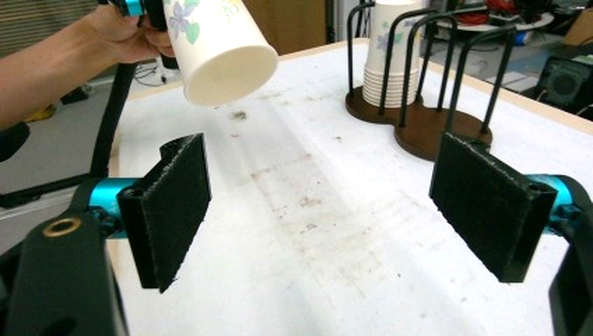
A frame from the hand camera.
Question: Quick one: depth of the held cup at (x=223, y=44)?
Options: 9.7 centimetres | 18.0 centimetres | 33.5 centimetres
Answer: 18.0 centimetres

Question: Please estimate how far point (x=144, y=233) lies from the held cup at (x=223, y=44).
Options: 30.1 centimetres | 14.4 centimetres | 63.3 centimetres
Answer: 14.4 centimetres

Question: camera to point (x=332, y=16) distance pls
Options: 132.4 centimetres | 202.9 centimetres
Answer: 202.9 centimetres

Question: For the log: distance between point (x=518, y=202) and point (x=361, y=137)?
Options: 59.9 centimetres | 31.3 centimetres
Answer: 31.3 centimetres

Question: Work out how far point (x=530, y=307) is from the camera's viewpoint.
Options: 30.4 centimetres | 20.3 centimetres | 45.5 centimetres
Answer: 20.3 centimetres

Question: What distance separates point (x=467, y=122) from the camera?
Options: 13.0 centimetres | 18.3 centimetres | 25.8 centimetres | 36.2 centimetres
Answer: 36.2 centimetres

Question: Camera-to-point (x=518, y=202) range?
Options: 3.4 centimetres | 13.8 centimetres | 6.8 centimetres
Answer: 6.8 centimetres

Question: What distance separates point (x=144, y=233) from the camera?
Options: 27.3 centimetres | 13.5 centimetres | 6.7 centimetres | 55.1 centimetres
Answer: 6.7 centimetres

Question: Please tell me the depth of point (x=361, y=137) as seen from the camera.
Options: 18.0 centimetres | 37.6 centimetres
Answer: 37.6 centimetres

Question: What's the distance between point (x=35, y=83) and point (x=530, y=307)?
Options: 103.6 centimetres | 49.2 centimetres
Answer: 49.2 centimetres

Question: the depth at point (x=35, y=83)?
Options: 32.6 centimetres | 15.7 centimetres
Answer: 32.6 centimetres

